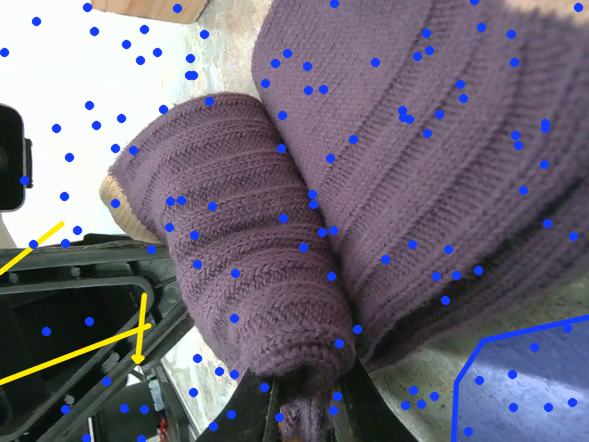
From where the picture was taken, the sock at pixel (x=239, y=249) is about 8.6 centimeters away.
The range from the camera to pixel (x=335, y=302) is 8.0 centimeters.
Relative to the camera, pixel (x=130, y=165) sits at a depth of 10.7 centimeters.
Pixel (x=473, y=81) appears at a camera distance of 6.2 centimeters.
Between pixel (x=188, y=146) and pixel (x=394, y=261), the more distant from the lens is pixel (x=188, y=146).
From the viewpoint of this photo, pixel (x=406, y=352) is 8.2 centimeters away.
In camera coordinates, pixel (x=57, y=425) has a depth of 10.1 centimeters.
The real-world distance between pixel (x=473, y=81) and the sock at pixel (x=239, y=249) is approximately 5.9 centimeters.
